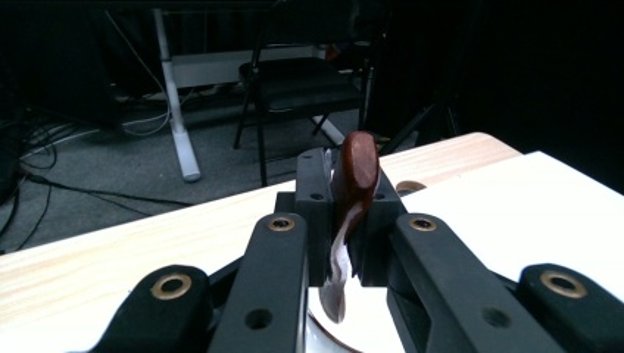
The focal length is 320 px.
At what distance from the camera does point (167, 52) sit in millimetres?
1311

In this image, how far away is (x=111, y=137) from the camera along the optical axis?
1544 mm

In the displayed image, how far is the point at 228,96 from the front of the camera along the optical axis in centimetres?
196.3

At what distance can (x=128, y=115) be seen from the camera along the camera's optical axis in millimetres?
1691

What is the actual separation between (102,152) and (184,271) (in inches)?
66.04

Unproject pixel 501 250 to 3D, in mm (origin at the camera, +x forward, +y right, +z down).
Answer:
(336, 200, 79)

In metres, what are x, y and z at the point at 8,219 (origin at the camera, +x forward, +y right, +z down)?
(1.126, -1.078, 0.154)

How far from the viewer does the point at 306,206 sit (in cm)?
8.3

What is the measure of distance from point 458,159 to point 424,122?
3.065ft

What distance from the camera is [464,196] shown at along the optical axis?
0.398 meters

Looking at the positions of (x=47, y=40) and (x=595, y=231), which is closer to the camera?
(x=595, y=231)

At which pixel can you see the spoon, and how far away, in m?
(355,172), 0.076 m

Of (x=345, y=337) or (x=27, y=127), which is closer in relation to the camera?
(x=345, y=337)

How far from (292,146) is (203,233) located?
1222 millimetres

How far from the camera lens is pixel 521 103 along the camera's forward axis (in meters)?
1.014

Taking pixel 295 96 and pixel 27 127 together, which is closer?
pixel 295 96

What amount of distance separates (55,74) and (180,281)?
5.761ft

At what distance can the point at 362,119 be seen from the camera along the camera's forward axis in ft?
4.140
